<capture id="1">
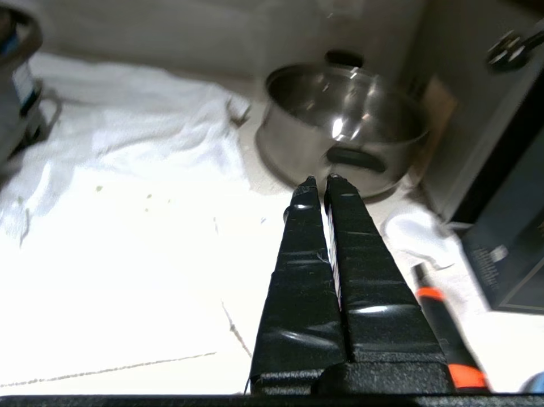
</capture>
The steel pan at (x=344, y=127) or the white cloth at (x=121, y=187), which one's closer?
the white cloth
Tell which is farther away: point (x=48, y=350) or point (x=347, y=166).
point (x=347, y=166)
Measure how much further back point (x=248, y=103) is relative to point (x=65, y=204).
22.0 centimetres
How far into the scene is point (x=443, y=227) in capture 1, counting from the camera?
51.8 centimetres
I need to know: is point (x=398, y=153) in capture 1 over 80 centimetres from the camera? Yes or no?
no
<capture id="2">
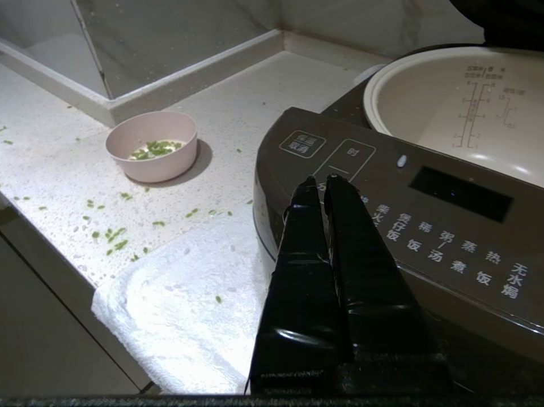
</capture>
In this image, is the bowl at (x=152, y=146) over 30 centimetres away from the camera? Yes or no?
yes
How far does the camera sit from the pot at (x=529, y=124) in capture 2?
35.6 centimetres
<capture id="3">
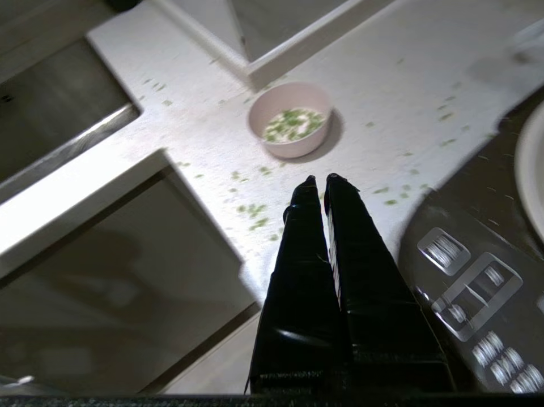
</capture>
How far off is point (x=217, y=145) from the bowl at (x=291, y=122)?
12.2 centimetres
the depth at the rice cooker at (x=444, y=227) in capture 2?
14.6 centimetres
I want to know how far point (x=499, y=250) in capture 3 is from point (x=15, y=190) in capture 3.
110.7 centimetres
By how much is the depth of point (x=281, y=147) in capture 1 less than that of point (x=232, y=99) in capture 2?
14.7 centimetres
